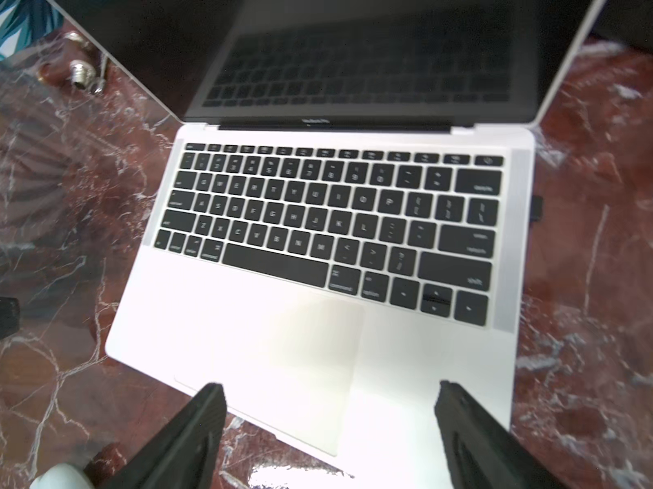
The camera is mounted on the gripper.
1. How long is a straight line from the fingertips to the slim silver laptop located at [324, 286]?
Right now, the slim silver laptop located at [324, 286] is 10.1 centimetres from the gripper tips.
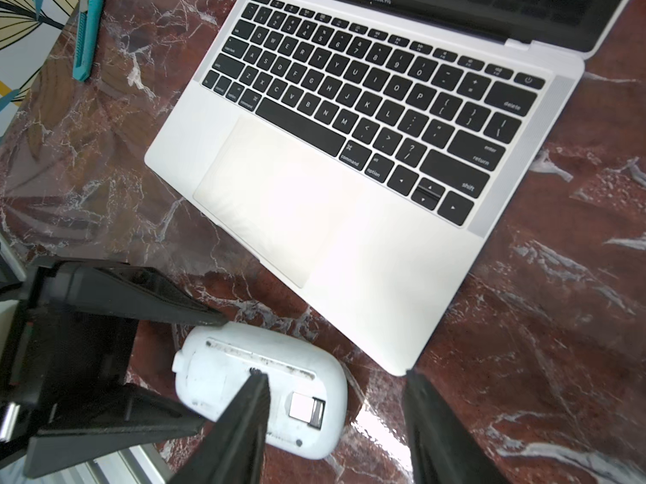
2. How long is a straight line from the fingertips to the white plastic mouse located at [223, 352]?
Right now, the white plastic mouse located at [223, 352] is 10.5 centimetres from the gripper tips.
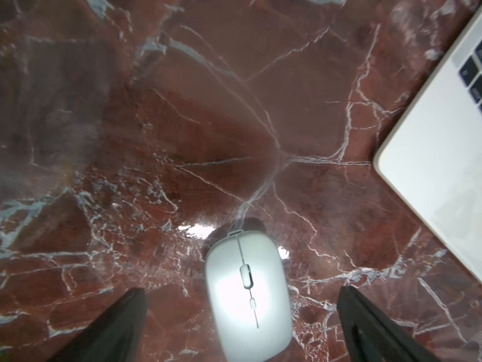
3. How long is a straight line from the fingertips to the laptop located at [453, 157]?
Right now, the laptop located at [453, 157] is 20.9 centimetres from the gripper tips.
